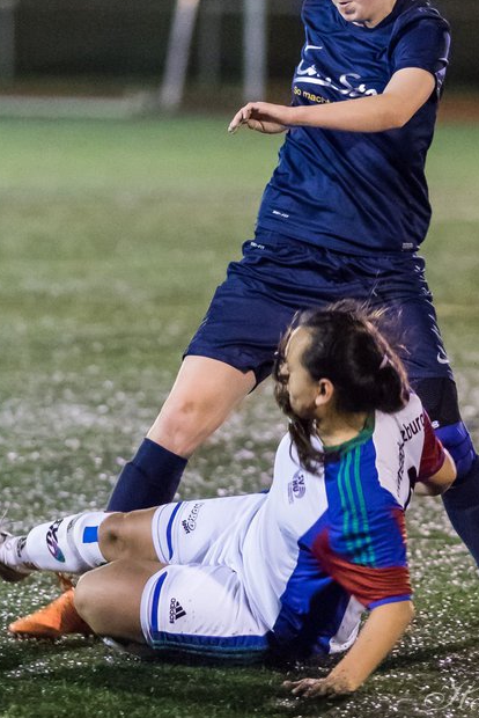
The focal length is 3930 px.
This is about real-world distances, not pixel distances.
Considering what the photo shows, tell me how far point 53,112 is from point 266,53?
532 inches

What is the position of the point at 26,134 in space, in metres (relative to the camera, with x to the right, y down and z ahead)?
(-2.52, -2.64, 46.35)

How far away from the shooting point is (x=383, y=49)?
9444mm

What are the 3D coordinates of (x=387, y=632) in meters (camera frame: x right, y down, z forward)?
(0.30, 0.56, 7.99)

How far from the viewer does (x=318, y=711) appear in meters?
8.22

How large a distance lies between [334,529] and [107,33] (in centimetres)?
5457

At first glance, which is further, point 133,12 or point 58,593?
point 133,12

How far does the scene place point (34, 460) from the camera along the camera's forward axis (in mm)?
13260

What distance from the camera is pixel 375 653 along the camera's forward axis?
7960 millimetres

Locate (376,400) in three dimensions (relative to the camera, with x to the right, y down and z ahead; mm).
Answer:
(291, 87, 8343)

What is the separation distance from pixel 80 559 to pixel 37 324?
9.71 m

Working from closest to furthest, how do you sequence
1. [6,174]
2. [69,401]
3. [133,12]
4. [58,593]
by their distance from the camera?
[58,593] → [69,401] → [6,174] → [133,12]

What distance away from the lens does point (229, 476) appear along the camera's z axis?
13.1 m

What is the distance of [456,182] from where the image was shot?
3503 centimetres

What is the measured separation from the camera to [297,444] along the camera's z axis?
27.5 ft

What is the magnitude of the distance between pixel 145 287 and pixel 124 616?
12714mm

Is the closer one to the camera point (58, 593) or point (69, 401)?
point (58, 593)

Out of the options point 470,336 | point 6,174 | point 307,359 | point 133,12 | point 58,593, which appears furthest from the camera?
point 133,12

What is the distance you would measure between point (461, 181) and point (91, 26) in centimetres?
2882

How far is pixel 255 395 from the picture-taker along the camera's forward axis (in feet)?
52.9

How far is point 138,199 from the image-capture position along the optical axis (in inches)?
1224

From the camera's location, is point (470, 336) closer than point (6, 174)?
Yes

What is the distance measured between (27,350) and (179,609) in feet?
29.3
